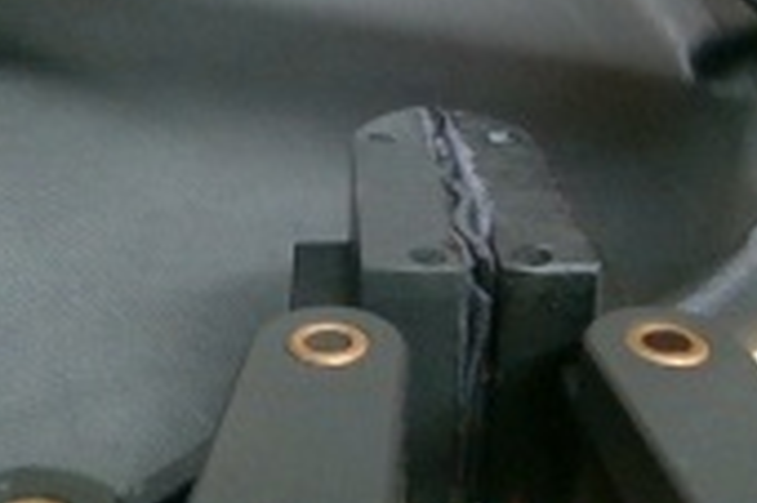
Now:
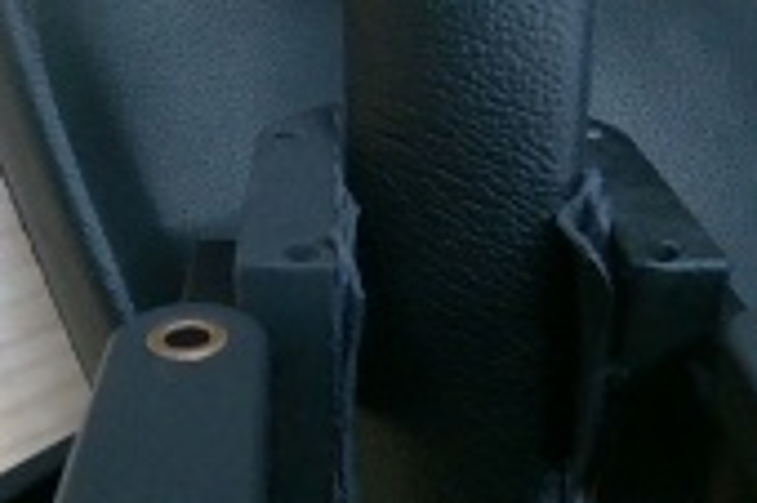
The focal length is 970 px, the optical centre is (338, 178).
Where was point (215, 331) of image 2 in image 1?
on the gripper
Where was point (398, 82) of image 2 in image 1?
moved
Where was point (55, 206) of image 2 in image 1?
moved
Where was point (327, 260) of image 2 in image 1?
moved
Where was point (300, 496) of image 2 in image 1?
moved
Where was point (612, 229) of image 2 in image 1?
on the gripper
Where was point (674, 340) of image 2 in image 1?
on the gripper
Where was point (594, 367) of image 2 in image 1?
on the gripper
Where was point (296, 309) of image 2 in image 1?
on the gripper
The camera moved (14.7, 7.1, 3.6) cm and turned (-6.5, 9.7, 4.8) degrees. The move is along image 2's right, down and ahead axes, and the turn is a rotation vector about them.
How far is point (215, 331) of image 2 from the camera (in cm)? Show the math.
Same point in image 1: it moves with the camera, so can't triangulate
Estimated depth: about 7.3 cm
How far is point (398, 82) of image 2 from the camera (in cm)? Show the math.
Same point in image 1: it moved, so can't triangulate
Estimated depth: about 8.7 cm
